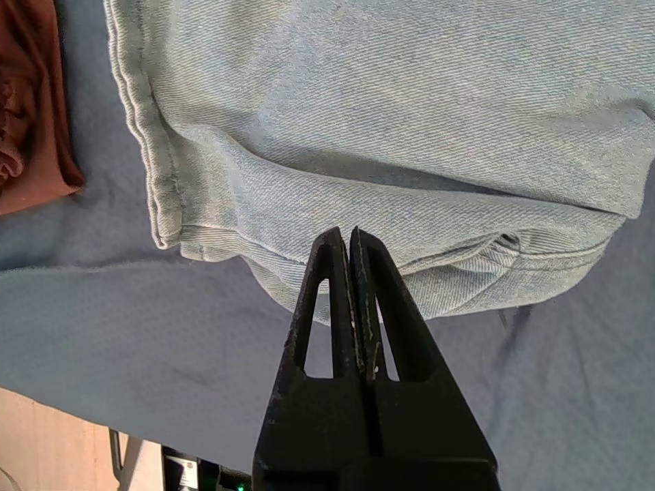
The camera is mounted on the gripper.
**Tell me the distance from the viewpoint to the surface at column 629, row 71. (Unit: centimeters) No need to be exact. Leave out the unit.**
19

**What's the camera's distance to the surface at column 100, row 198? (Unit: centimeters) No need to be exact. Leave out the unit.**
33

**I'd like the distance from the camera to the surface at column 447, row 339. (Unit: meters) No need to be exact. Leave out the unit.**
0.29

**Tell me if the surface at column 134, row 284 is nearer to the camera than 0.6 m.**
Yes.

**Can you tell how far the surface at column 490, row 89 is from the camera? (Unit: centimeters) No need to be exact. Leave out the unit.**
19

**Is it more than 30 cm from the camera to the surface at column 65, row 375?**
Yes.

